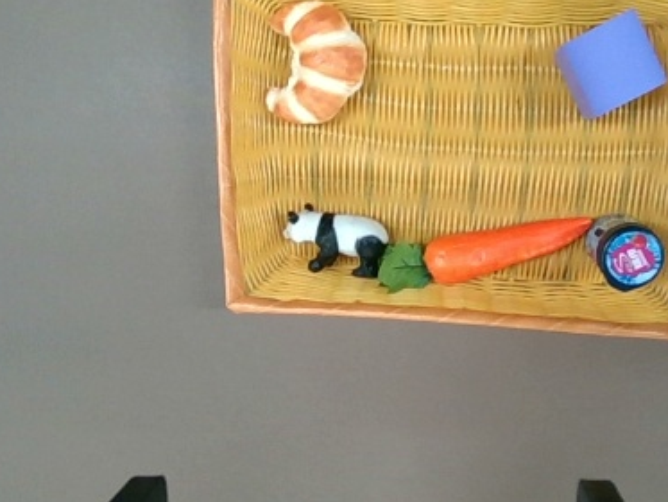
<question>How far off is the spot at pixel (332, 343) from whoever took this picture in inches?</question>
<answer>25.5</answer>
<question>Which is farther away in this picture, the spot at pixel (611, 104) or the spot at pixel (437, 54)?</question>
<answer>spot at pixel (437, 54)</answer>
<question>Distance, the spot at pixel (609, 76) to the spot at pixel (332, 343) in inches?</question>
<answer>13.1</answer>
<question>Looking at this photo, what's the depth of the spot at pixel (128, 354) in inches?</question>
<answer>27.1</answer>
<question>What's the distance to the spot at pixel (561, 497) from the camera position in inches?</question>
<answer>24.6</answer>
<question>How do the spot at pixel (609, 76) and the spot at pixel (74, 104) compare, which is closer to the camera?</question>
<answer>spot at pixel (609, 76)</answer>
